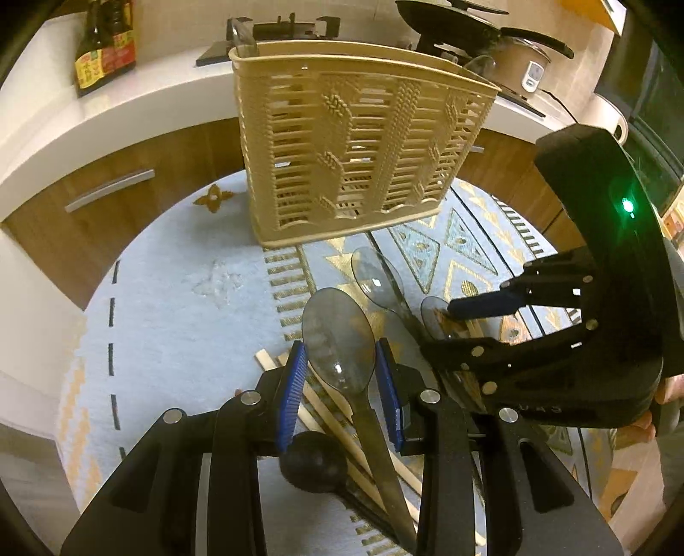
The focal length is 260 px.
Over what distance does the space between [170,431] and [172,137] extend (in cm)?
26.5

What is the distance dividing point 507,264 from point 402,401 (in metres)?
0.221

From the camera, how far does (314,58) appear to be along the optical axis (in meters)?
0.088

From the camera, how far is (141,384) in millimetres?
133

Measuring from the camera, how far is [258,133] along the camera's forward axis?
0.119 metres

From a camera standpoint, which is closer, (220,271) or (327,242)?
(220,271)

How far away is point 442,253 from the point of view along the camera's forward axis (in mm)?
222

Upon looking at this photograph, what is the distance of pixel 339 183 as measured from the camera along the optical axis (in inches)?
6.65

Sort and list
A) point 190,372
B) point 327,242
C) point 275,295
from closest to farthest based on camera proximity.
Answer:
point 190,372 → point 275,295 → point 327,242

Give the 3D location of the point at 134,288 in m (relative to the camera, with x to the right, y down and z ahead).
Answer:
(-0.169, 0.003, 0.167)

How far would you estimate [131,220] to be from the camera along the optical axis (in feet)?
0.821

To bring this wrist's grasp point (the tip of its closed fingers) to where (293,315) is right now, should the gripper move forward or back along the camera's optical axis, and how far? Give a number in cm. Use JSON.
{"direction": "forward", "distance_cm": 4.5}

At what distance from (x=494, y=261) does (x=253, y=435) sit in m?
0.250

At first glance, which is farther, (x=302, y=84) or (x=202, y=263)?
(x=202, y=263)

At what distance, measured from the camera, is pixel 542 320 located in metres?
0.201

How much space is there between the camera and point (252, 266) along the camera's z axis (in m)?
0.191

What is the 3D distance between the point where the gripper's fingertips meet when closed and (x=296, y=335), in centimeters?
4.9

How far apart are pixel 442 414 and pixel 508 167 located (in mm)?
549

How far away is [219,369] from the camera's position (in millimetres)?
150

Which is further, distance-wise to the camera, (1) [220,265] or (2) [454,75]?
(1) [220,265]

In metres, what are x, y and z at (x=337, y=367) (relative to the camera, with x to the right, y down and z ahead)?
(-0.002, 0.039, 0.120)

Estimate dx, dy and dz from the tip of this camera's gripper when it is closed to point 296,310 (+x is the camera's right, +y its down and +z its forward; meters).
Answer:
(-0.031, -0.017, 0.048)

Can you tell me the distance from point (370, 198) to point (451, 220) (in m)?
0.106

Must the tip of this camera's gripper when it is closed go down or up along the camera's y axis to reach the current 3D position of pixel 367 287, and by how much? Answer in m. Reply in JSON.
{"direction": "up", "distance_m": 0.033}

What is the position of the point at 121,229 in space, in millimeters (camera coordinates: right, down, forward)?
(-293, -72, 253)

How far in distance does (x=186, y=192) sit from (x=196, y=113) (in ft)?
0.348

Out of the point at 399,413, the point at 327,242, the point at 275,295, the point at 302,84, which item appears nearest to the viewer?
the point at 399,413
